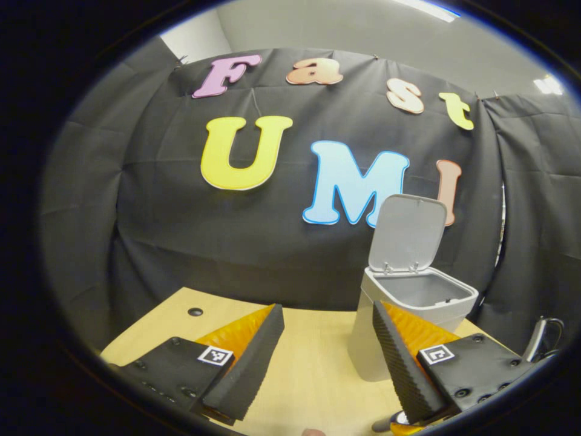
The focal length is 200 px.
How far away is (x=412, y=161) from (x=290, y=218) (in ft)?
1.855

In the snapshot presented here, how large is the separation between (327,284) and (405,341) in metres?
0.682

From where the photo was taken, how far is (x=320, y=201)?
683 millimetres

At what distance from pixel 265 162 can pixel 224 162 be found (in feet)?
0.549

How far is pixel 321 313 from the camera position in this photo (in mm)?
656

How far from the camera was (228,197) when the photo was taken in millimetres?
703

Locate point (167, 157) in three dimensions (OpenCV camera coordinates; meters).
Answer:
(-0.566, -0.303, 0.705)

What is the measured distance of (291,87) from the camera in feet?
2.153

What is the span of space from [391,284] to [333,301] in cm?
37.3

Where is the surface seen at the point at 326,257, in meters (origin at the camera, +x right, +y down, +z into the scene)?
(0.132, 0.168, 0.700)

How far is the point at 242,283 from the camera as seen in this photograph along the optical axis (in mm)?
730

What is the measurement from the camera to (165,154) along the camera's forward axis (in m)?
0.704

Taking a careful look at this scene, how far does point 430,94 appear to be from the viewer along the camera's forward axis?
1.983 feet

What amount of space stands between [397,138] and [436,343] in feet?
2.704

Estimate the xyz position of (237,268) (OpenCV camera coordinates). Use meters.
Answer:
(-0.215, 0.222, 0.724)

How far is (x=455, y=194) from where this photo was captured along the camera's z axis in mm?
642

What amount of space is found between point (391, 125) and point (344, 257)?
65.2 centimetres

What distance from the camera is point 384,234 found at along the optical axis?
419 mm
